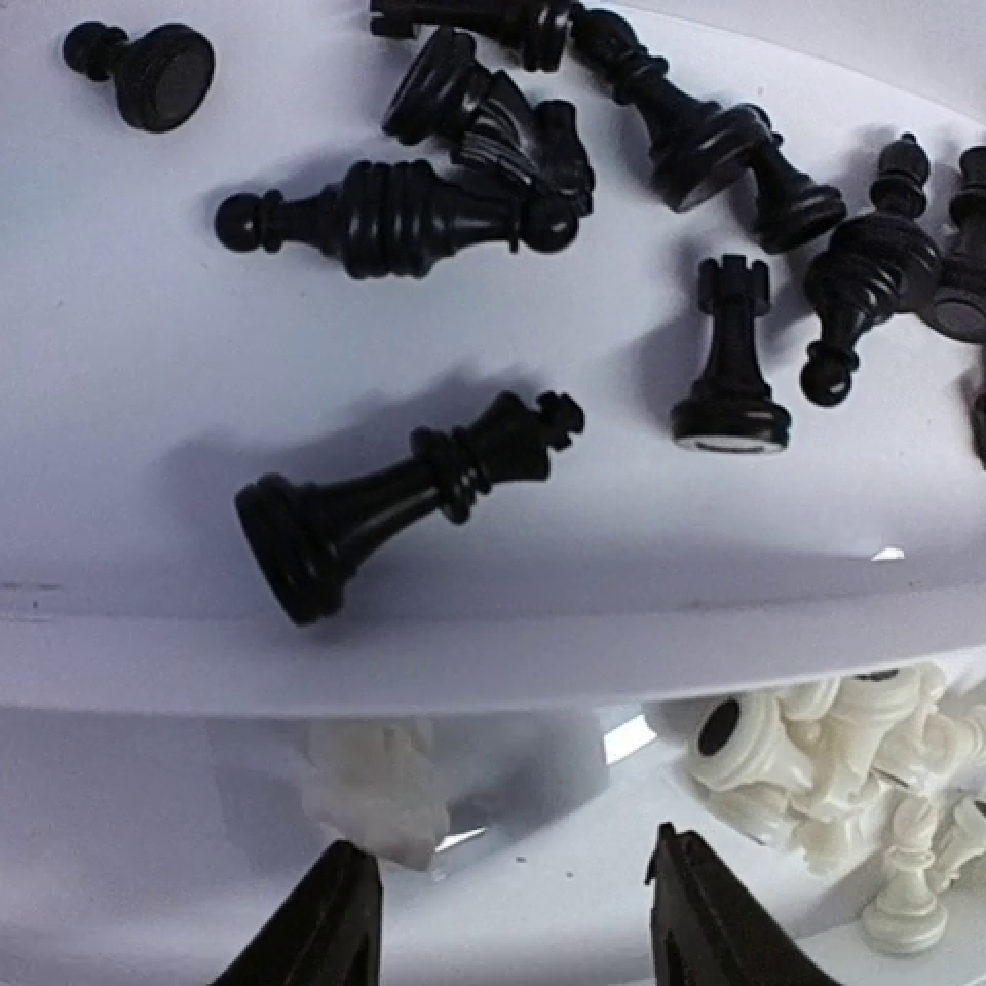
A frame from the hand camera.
Operator: fingertips—the white pawn at [976, 832] distance? Give it in mm. Just the number.
Robot: 109
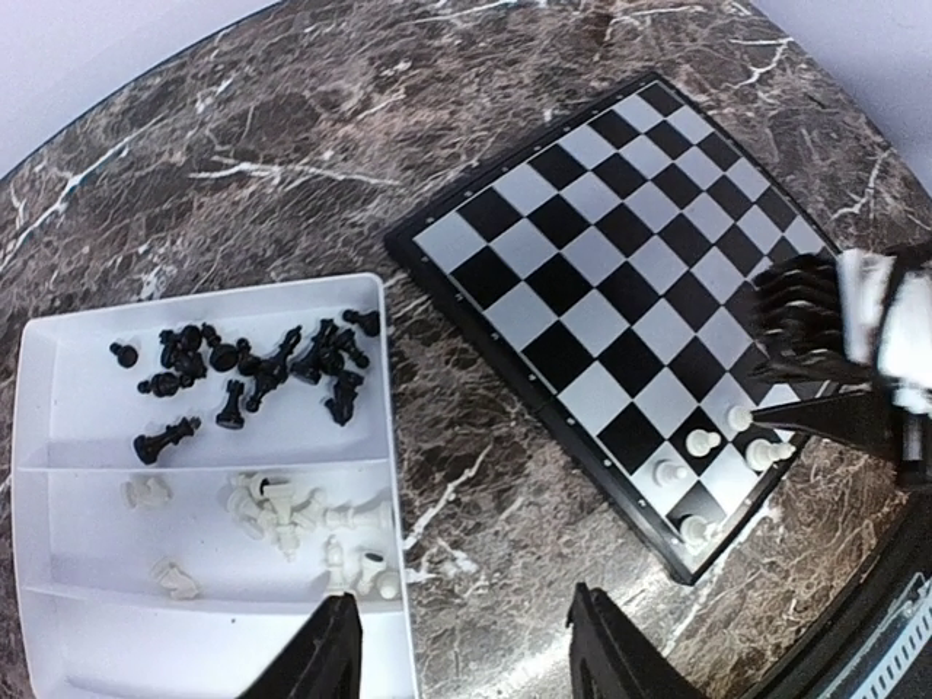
Operator: fingertips—the white divided tray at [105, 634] distance? Give it in mm. Just the number.
Robot: 307
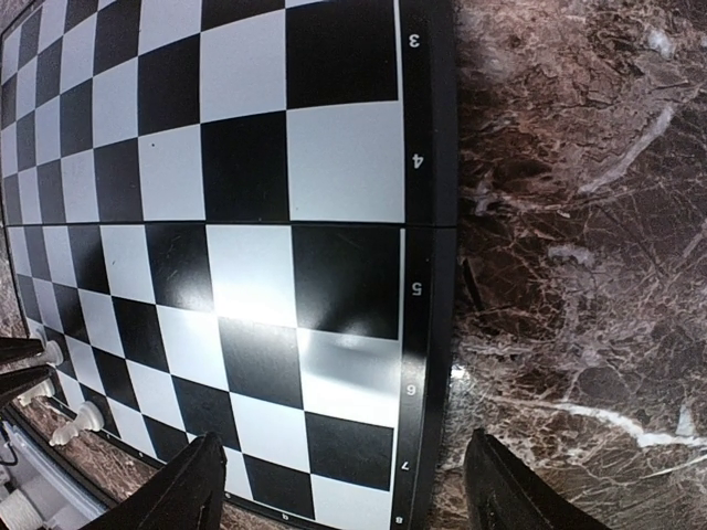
Operator: fingertips—the board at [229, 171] distance? Give it in mm. Just the number.
Robot: 90
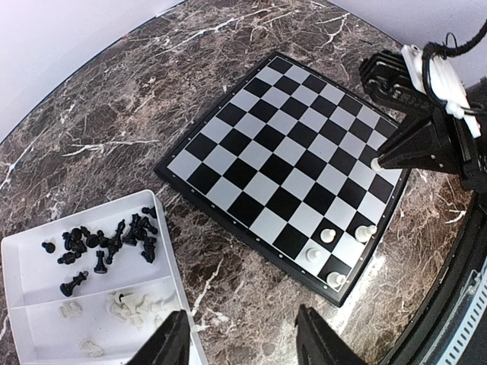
Operator: fingertips—the white pawn at [364, 232] distance? Give it in mm. Just the number.
Robot: 229
